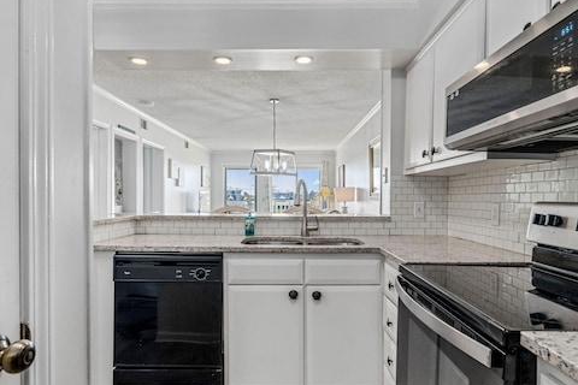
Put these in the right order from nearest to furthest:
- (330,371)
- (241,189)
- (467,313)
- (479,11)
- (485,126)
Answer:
(467,313) → (485,126) → (479,11) → (330,371) → (241,189)

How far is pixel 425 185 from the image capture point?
259 centimetres

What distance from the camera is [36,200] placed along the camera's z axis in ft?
2.10

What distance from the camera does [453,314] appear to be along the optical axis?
1007mm

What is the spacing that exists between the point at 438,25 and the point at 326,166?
7.80 metres

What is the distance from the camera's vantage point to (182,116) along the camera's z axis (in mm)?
5580

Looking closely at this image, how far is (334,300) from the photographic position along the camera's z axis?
80.7 inches

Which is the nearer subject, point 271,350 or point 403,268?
point 403,268

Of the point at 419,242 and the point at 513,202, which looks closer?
the point at 513,202

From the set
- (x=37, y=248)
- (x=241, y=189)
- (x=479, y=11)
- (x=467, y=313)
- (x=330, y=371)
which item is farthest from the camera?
(x=241, y=189)

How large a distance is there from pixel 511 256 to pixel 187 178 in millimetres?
6735

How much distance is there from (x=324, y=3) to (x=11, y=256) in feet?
6.91

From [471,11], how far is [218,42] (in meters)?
1.32

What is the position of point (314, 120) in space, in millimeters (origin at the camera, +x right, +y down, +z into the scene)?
(408, -1123, 6006)

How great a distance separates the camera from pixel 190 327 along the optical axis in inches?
81.6

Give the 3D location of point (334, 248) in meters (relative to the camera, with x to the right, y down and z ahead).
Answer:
(0.24, 0.30, 2.04)

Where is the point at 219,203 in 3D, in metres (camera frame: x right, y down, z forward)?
(-1.85, 0.31, 10.17)

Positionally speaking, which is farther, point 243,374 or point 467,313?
point 243,374

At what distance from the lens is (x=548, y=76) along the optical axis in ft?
3.23

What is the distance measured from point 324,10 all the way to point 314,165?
25.2 feet

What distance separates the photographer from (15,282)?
1.99ft

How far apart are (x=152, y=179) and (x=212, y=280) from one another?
455 cm

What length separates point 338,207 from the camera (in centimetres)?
730
